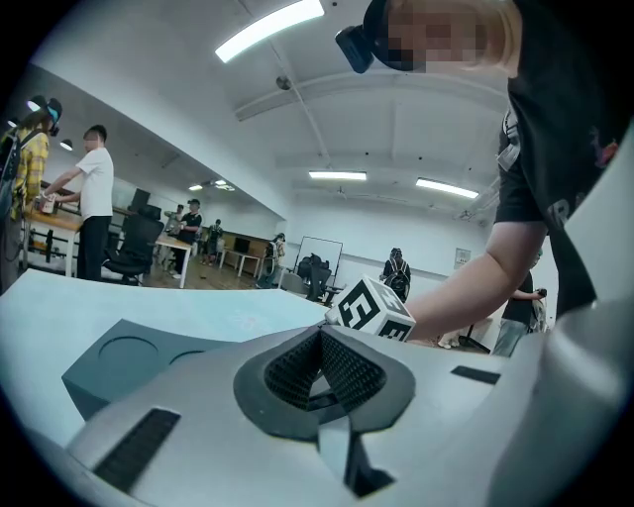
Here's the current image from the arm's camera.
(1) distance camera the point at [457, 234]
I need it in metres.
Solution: 3.215 m
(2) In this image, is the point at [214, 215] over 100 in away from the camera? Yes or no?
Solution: Yes
